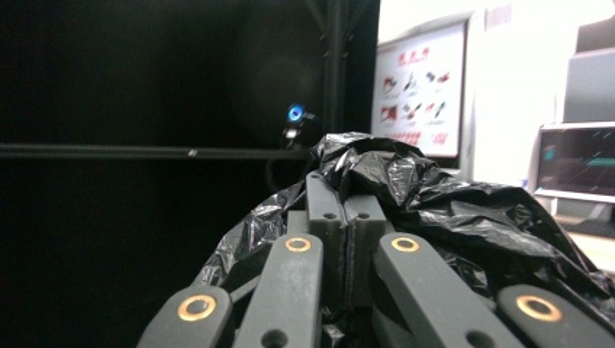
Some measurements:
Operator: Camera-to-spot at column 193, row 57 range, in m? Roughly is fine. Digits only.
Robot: 1.3
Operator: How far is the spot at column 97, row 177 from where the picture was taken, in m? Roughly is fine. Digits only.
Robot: 1.1
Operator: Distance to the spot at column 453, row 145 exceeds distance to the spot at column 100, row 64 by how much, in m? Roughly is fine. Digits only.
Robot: 0.4
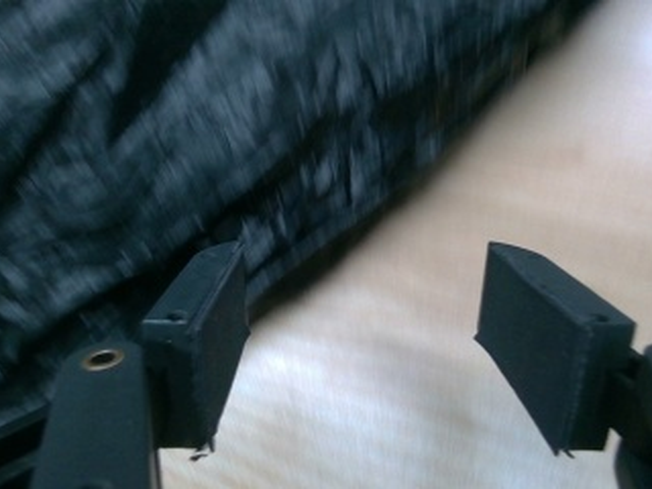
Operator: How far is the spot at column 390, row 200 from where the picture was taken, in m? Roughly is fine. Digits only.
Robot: 0.2
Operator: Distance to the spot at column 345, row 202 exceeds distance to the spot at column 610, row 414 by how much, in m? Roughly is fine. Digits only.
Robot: 0.1
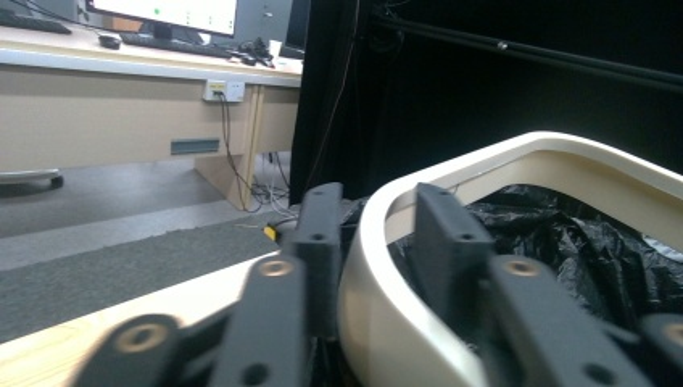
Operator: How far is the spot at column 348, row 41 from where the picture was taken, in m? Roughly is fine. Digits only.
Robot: 1.4
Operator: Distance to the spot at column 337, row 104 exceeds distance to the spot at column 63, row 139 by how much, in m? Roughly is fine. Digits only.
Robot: 0.3
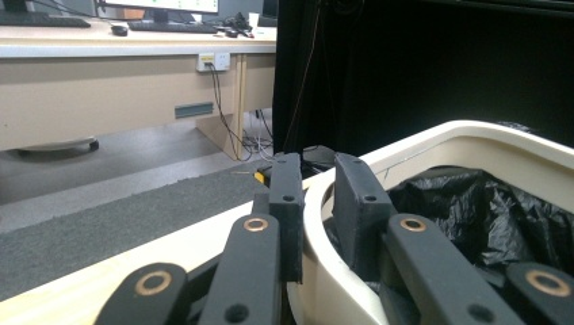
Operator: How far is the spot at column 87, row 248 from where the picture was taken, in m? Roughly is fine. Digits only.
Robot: 1.2
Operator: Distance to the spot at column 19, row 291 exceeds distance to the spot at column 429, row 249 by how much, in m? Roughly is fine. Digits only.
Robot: 0.9
